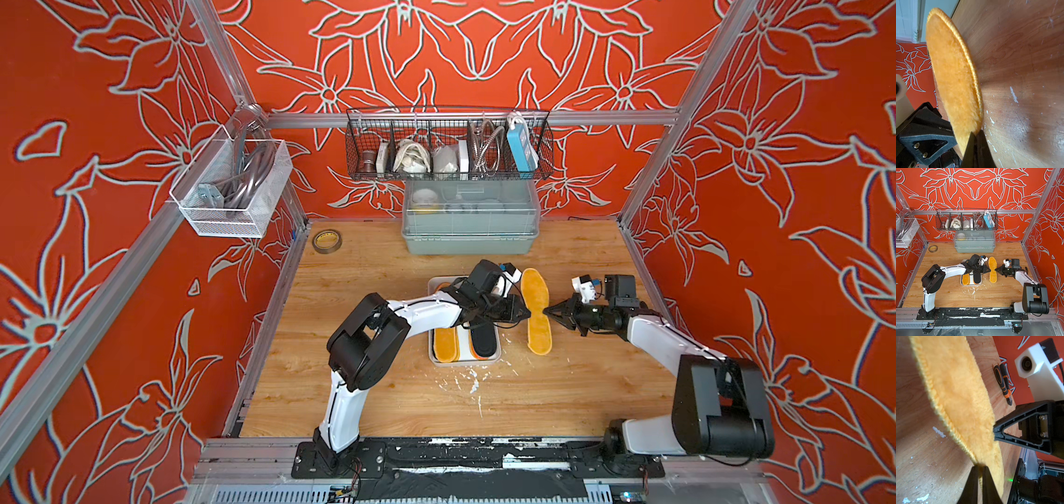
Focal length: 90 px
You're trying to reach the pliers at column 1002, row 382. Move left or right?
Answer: Right
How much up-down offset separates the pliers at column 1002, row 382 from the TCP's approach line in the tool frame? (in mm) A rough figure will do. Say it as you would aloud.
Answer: Thirty-nine millimetres up
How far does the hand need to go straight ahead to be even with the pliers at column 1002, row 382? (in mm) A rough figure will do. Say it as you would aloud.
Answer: Two hundred ninety-five millimetres
